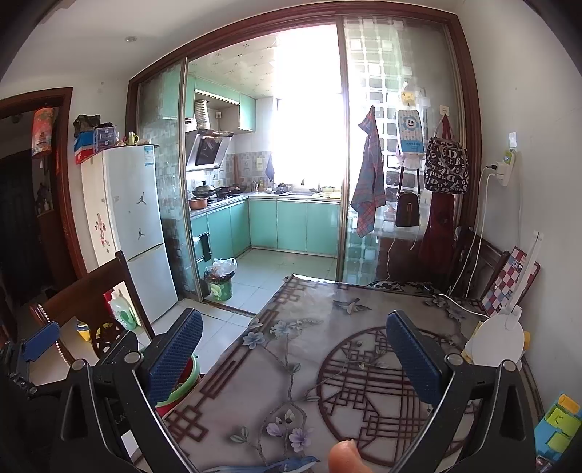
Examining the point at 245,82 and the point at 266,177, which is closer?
the point at 245,82

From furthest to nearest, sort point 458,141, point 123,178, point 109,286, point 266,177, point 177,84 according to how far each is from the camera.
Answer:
point 266,177 → point 177,84 → point 123,178 → point 458,141 → point 109,286

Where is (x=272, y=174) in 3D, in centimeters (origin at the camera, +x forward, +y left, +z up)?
(325.3, 27.8, 108.5)

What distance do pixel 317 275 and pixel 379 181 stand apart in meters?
1.510

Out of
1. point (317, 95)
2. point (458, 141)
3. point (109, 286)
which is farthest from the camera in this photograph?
point (317, 95)

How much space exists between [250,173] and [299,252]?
58.71 inches

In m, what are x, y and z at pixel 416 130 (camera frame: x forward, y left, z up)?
(0.860, -0.606, 0.559)

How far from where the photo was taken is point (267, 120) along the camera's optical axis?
303.0 cm

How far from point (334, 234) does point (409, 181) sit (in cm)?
172.7

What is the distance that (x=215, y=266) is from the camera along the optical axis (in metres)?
1.911

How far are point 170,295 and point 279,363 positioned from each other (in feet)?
5.602

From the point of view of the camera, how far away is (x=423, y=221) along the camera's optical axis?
3.537 ft

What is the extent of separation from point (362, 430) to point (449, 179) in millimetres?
1033

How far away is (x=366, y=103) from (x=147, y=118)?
1878mm

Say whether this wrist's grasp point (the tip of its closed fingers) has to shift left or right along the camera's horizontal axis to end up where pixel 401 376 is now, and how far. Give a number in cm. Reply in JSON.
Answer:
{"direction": "right", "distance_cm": 25.3}

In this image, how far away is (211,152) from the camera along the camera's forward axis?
2.578 meters

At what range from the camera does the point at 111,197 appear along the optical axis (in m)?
1.135

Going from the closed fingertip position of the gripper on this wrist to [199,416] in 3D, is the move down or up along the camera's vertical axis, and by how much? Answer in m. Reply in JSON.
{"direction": "down", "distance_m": 0.302}

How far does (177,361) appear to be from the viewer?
0.088m

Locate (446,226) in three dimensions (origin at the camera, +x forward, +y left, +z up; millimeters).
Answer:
(968, -809, 103)

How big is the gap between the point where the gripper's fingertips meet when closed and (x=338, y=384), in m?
0.404

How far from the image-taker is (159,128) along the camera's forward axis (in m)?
1.517

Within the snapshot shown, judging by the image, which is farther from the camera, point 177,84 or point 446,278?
point 177,84

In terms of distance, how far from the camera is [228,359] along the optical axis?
484 mm

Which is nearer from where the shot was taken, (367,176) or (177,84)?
(367,176)

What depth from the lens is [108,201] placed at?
1134 millimetres

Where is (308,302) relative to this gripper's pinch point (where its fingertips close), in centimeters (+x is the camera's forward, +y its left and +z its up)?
(59.2, -5.5, -14.8)
